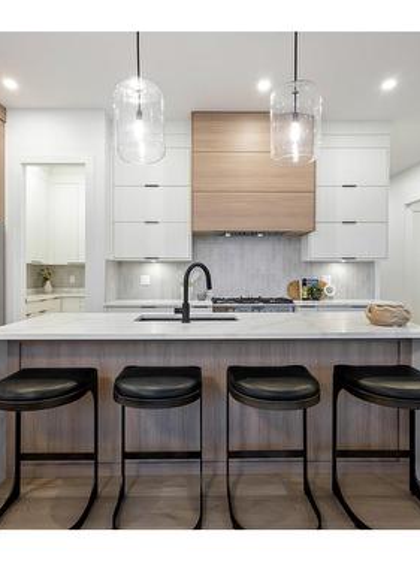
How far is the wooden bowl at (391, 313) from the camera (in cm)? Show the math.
Edge pixels: (365, 315), (411, 315)
Real size: about 23.6 cm
Size in pixels = 411 - 365 = 46 px
Focal length: about 380 px
Depth = focal length * real size / size in pixels = 380 * 23.6 / 46 = 195.0 cm
